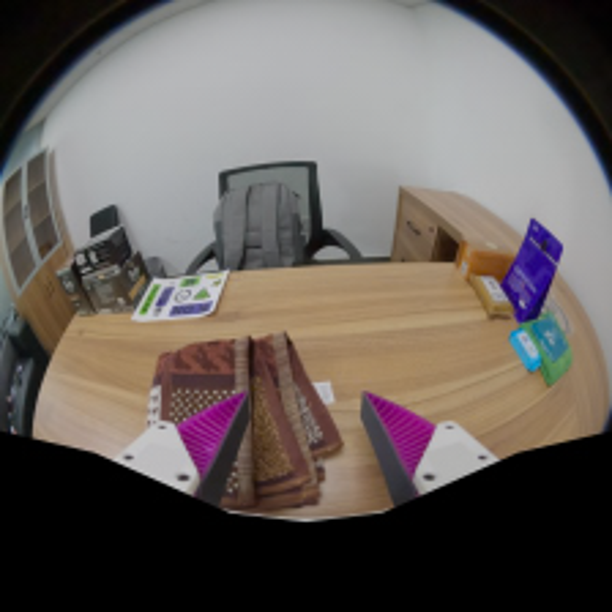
- z offset the surface at (x=140, y=290) from the surface at (x=490, y=340): 0.112 m.
- direct distance the surface at (x=370, y=378)–the surface at (x=370, y=465): 0.114 m.
- farthest of the surface at (x=255, y=127) and the surface at (x=370, y=378): The surface at (x=255, y=127).
- camera-to-surface at (x=318, y=132) distance: 1.151 m.
- the surface at (x=370, y=465) distance to camera: 0.202 m.
- dist the surface at (x=490, y=340) to the surface at (x=457, y=137): 1.382 m.
